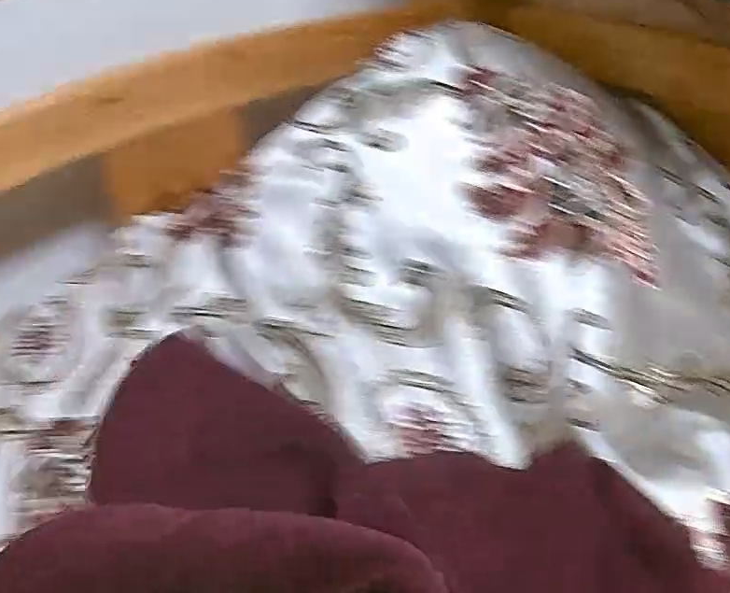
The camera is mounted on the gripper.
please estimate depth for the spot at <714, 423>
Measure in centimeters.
34.0 centimeters

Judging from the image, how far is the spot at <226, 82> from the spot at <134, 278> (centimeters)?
17.6 centimeters

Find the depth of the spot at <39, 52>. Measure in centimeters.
51.0 centimeters

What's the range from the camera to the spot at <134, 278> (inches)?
19.2 inches

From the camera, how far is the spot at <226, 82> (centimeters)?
54.6 centimeters

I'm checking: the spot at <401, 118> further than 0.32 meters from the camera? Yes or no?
yes

